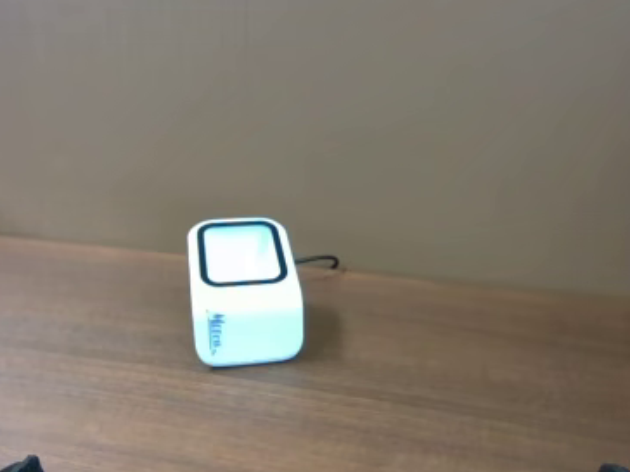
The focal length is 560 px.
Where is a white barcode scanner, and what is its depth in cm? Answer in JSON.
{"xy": [244, 286], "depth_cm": 46.5}
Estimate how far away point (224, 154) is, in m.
0.630
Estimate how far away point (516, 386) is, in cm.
45.2
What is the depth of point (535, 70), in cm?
53.1
